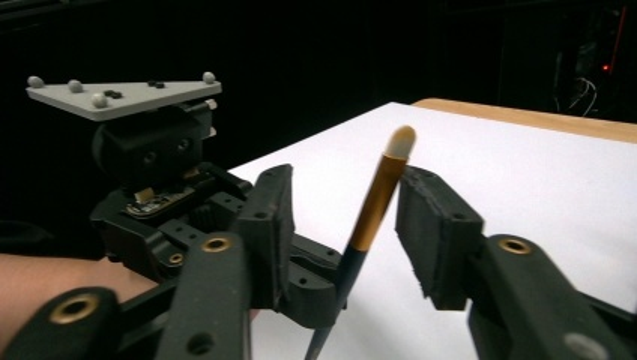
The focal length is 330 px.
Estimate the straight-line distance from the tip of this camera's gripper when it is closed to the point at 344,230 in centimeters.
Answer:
22.6

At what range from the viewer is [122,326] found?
62 millimetres

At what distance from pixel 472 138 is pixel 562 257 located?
23.4cm

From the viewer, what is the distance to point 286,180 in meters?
0.092

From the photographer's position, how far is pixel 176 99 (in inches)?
6.21

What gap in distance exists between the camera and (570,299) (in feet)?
0.174

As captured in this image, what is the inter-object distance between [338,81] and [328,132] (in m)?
0.809

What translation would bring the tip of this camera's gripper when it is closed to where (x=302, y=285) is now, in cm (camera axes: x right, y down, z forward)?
(-1.4, 3.2, 0.5)

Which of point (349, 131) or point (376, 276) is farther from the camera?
point (349, 131)

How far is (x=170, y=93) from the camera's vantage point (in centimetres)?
15.7

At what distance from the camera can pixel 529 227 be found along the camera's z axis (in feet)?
0.906

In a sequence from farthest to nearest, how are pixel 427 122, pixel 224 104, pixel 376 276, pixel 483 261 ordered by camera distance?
pixel 224 104
pixel 427 122
pixel 376 276
pixel 483 261

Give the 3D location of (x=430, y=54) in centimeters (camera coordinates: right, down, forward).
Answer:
(48.5, -53.9, 140.1)

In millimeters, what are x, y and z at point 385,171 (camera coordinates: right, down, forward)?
(18, -2, 89)

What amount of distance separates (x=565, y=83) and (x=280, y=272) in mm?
1941

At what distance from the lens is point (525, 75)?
52.14 inches

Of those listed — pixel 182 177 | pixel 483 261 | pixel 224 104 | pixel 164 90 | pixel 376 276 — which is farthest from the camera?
pixel 224 104

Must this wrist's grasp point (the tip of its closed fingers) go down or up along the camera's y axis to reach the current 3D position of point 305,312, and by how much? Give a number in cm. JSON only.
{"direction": "down", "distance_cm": 4.3}

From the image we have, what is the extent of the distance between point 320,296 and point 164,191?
0.108m

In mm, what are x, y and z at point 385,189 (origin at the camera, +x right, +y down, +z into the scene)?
(19, 3, 91)

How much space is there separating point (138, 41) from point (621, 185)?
3.457ft

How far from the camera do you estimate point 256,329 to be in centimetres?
25.0

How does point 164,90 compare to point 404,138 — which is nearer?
point 404,138

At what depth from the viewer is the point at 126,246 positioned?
0.157 m

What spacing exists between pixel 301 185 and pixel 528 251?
14.96 inches

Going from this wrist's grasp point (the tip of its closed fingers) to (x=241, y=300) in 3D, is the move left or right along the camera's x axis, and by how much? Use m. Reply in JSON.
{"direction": "left", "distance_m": 0.021}

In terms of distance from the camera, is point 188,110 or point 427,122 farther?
point 427,122
